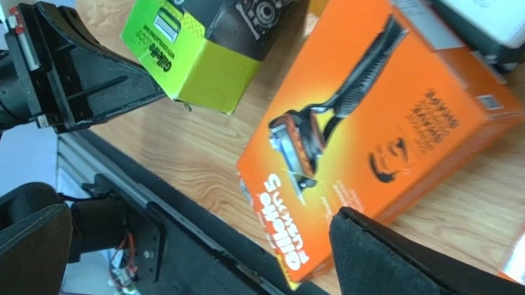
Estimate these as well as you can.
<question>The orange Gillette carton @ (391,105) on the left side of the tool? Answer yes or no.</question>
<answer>No.</answer>
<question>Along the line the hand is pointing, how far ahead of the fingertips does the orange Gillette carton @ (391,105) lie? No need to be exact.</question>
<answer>0.07 metres.</answer>
